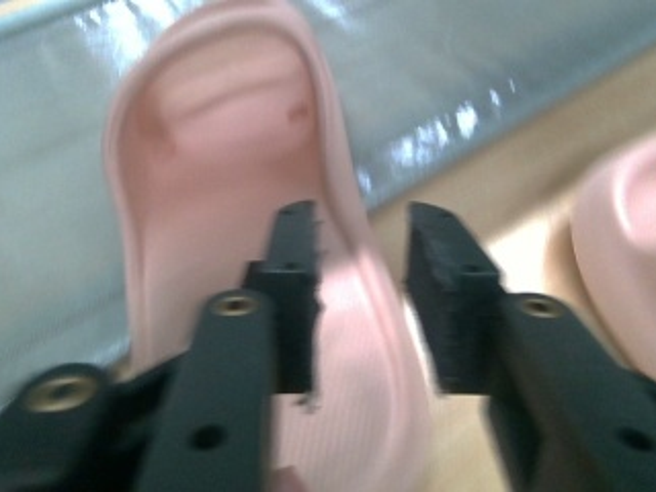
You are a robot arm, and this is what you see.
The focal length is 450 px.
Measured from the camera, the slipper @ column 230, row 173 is 0.203 metres away.
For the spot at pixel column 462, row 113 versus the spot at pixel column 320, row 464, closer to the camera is the spot at pixel column 320, row 464.
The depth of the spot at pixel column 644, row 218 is 0.167 metres.
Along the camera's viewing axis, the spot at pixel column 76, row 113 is 0.250 metres out.
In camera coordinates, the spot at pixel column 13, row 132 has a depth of 0.245 metres.
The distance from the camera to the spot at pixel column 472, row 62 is 0.256 metres.
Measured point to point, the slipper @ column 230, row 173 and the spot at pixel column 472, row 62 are 0.157 metres apart.
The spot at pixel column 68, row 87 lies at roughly 0.262 metres from the camera.
